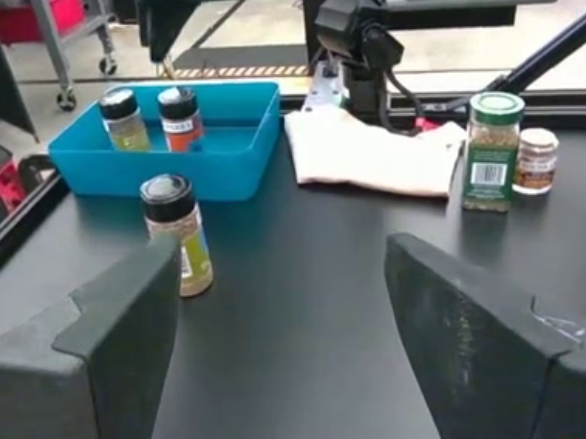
In the camera view, is neither 'the gripper is right of the green-lidded spice jar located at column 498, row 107' nor 'the green-lidded spice jar is left of the gripper' false?
Answer: no
Suppose the picture is rotated 360 degrees. Which side of the gripper would the lid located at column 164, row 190 then be on, left or right?
Answer: left
If a detector's box for the lid landed squarely on the green-lidded spice jar, is the box displaced to the right or left of where it belongs?
Answer: right
